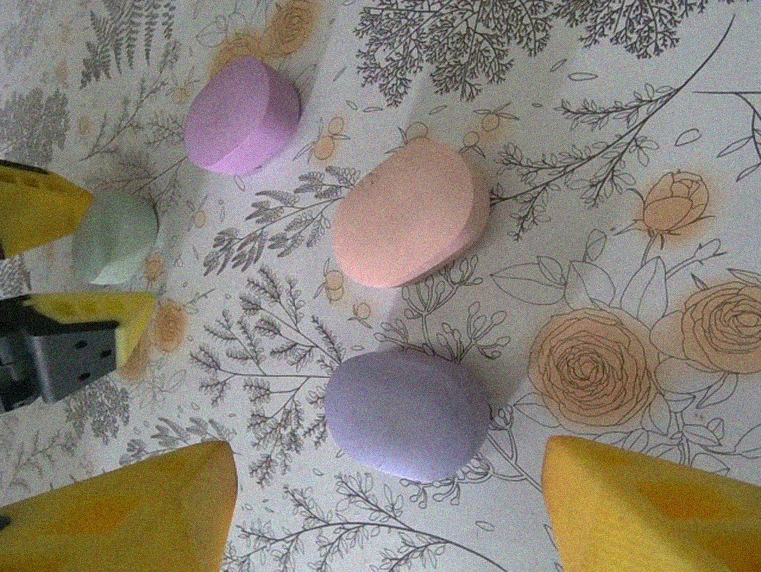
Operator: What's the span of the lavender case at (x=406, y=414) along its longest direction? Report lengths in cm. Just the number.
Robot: 6.0
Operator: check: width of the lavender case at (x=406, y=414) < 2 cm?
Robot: no
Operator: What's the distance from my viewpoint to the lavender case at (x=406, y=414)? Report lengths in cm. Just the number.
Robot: 15.4
